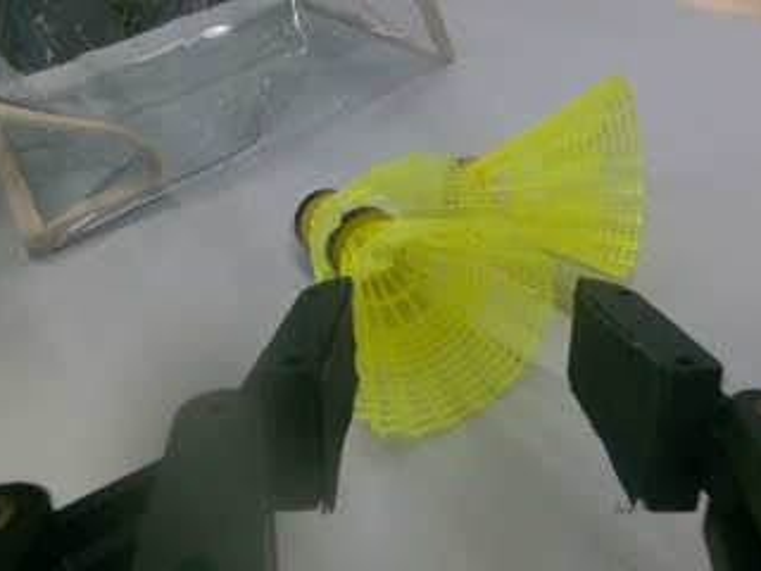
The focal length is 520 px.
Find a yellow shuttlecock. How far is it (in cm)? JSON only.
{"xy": [450, 279], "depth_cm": 16.8}
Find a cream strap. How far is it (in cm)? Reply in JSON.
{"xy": [34, 231], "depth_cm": 23.6}
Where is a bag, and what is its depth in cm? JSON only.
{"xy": [127, 91], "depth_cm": 34.7}
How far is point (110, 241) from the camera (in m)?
0.24
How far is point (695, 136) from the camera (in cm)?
22.3
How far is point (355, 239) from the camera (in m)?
0.16
